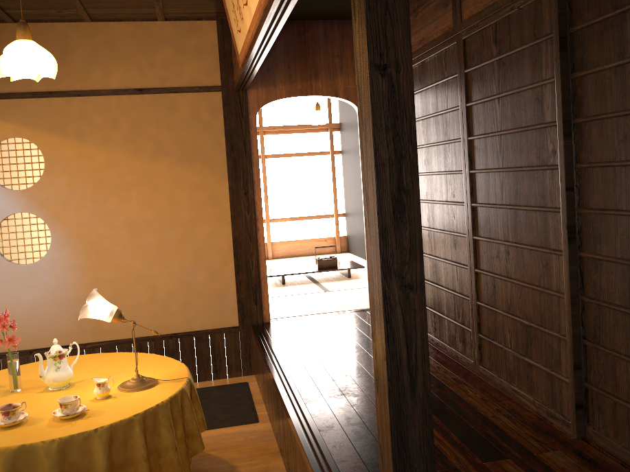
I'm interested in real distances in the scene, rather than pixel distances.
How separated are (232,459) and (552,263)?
2215 millimetres

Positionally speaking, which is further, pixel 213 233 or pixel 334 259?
pixel 334 259

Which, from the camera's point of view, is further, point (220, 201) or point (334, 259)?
point (334, 259)

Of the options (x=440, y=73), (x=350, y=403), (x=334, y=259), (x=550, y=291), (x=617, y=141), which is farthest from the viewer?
(x=334, y=259)

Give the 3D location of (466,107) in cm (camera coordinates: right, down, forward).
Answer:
(87, -74, 347)

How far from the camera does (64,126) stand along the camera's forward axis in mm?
4860

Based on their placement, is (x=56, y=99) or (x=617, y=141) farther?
(x=56, y=99)

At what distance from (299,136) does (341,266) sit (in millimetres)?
6879

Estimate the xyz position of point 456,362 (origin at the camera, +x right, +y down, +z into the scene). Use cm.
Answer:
(90, 80, 389)

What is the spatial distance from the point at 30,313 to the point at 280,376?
7.69ft

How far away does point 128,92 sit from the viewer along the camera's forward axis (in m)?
4.92

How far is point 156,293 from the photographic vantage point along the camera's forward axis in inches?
201

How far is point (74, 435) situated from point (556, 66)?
2.53 m

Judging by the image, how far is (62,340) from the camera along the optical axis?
4994 millimetres

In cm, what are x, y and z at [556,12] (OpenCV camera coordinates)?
(103, -95, 254)

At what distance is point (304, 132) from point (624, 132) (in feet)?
24.3

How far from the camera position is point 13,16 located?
4.60 metres

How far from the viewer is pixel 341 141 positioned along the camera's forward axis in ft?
31.3

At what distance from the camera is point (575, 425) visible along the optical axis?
2.71m

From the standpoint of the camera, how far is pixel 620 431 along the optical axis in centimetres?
251

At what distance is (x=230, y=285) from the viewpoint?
17.1 ft

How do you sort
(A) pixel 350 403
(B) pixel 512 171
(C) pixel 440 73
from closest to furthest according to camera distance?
(B) pixel 512 171 → (A) pixel 350 403 → (C) pixel 440 73

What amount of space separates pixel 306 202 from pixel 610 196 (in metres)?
11.6
